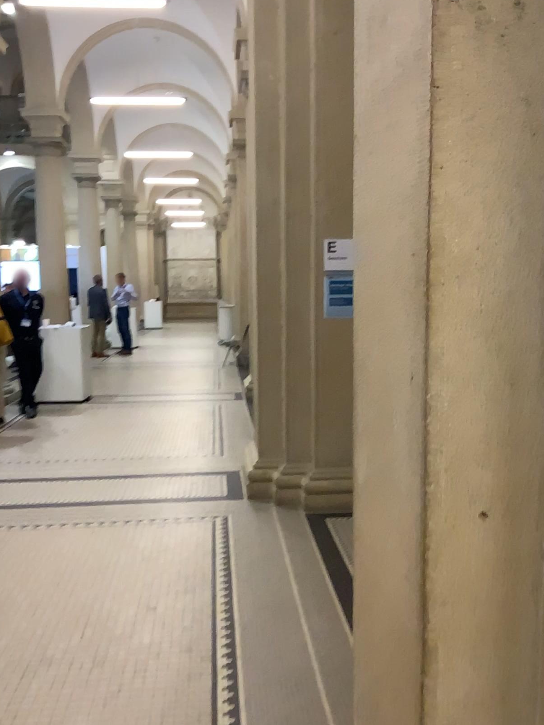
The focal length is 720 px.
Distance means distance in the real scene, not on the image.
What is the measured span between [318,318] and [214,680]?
260 centimetres

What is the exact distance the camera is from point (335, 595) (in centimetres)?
352

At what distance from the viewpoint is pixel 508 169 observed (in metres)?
1.02

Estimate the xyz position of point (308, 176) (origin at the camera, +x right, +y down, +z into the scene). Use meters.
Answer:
(0.24, -1.22, 4.75)

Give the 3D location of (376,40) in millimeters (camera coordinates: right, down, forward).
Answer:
(187, -577, 1297)

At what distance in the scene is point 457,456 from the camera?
3.46 feet

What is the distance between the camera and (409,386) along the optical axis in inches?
42.6

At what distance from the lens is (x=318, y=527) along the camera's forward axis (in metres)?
4.50

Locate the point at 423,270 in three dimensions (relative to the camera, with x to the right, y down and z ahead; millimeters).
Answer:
(216, -130, 1028)

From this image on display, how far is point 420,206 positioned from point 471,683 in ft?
2.36

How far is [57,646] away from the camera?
3.06 metres

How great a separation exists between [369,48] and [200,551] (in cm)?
328

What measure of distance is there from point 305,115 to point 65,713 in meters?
3.80

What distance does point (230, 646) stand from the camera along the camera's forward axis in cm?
304

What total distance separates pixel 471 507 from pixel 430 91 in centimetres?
60

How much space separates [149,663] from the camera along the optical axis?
2909 millimetres

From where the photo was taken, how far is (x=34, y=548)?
428 cm
